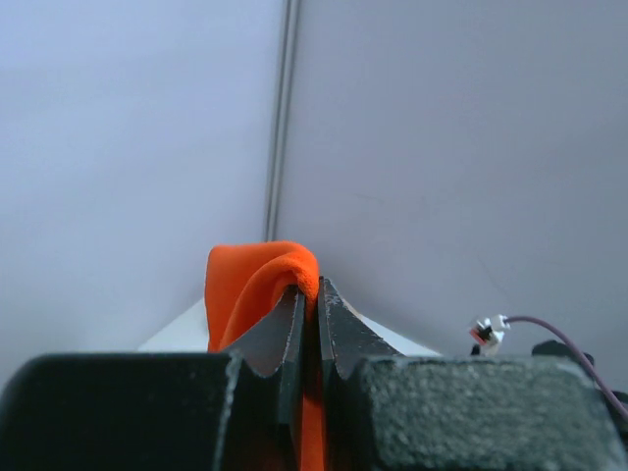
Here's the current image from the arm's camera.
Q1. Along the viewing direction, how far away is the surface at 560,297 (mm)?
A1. Around 761 mm.

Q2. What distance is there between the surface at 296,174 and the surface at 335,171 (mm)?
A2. About 112 mm apart.

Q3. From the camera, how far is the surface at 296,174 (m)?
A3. About 0.970 m.

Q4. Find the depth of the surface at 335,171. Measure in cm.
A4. Around 90.8 cm.

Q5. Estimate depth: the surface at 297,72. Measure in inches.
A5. 33.5 in.

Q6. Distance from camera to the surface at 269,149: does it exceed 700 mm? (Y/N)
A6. Y

